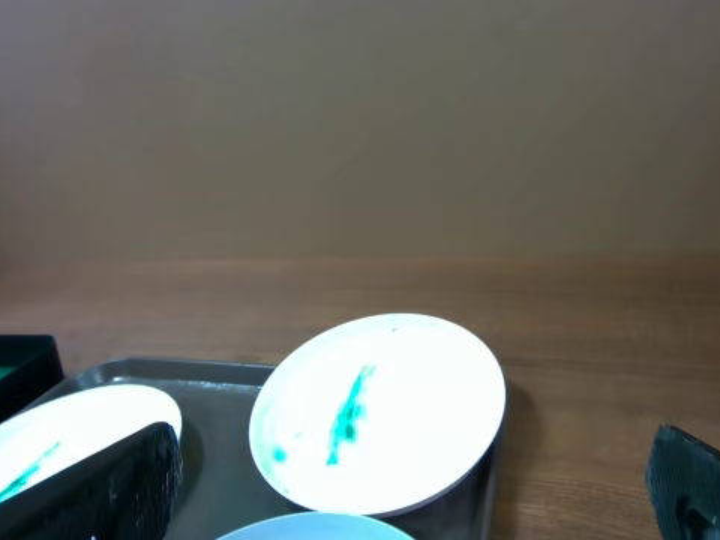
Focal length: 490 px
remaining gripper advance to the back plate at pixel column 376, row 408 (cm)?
21.7
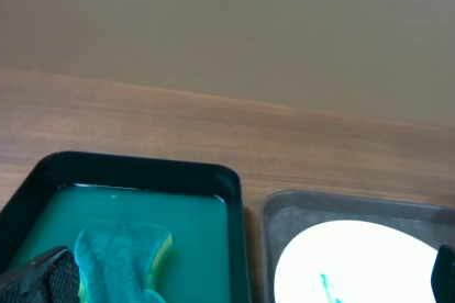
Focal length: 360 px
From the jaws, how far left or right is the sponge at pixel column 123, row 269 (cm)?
left by 9.1
